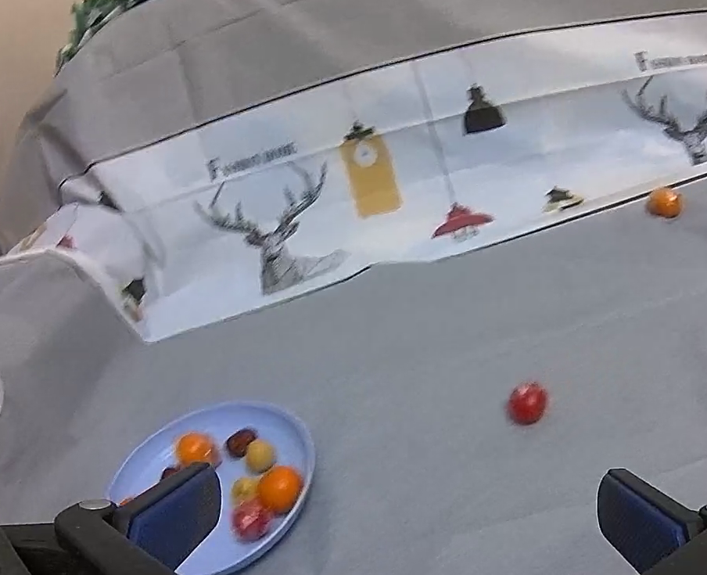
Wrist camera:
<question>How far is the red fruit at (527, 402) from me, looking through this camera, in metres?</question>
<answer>About 0.434 m</answer>
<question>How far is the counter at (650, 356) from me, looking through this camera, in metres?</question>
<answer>About 0.451 m</answer>
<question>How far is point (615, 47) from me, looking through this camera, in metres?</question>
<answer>About 0.689 m</answer>
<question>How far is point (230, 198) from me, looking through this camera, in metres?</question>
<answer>About 0.807 m</answer>
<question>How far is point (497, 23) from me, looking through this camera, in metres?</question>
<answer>About 0.704 m</answer>
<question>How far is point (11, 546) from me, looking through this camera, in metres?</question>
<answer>About 0.072 m</answer>
